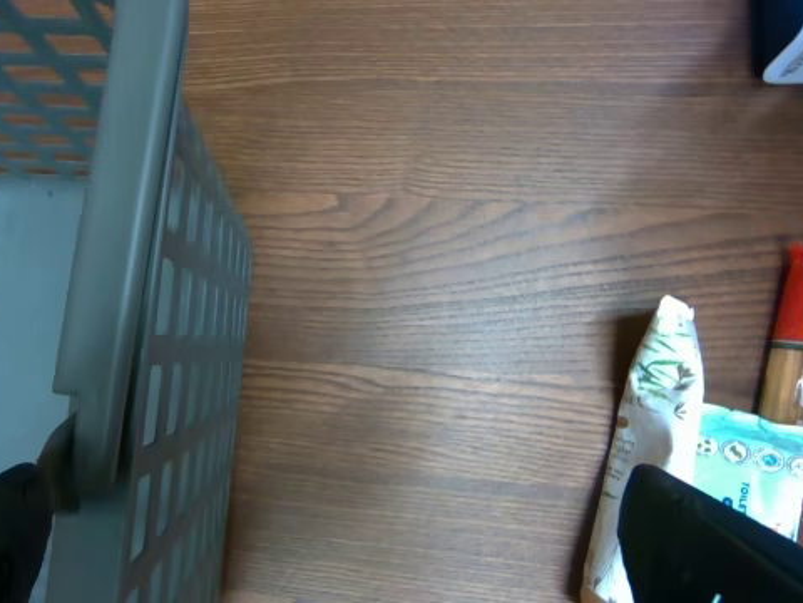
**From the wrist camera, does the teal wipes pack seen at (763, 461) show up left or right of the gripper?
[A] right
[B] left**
A

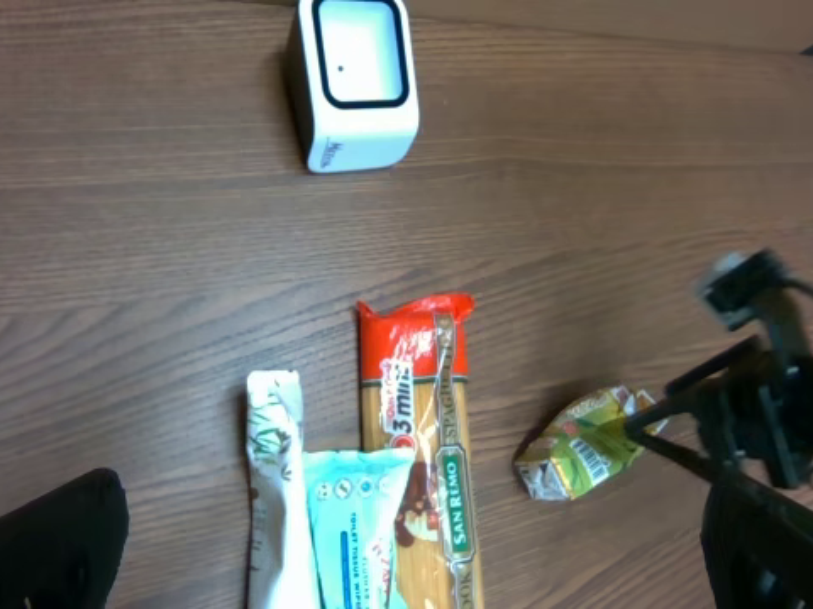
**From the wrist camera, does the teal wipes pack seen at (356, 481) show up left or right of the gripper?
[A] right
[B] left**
B

